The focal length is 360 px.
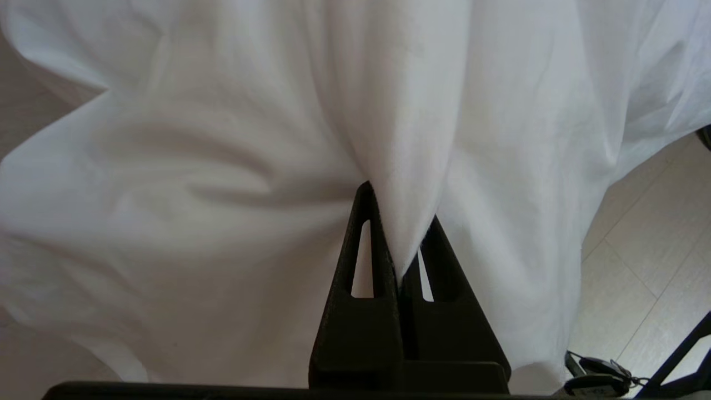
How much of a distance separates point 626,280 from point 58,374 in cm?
127.3

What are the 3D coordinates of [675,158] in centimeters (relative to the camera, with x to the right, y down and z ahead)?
(102.2, -15.0, 114.9)

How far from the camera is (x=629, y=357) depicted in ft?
2.927

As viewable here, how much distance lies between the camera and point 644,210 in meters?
1.043

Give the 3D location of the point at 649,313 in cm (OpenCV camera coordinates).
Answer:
(77.5, 28.6, 94.8)

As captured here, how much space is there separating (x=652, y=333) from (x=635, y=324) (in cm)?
5.9

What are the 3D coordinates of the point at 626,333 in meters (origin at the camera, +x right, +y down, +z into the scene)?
(0.684, 0.326, 0.907)

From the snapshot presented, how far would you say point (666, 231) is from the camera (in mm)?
1049

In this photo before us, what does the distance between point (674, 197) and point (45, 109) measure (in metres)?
1.658

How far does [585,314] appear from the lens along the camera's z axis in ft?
2.906

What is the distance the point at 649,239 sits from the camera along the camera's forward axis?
1019 mm

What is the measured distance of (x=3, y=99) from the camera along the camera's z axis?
2.266 feet

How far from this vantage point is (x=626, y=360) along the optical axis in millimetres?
890

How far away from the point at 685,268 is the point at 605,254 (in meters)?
0.305

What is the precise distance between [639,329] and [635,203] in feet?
1.162

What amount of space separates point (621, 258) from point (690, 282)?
0.263 meters

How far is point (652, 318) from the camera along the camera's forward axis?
0.945 meters

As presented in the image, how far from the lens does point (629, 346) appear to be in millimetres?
898
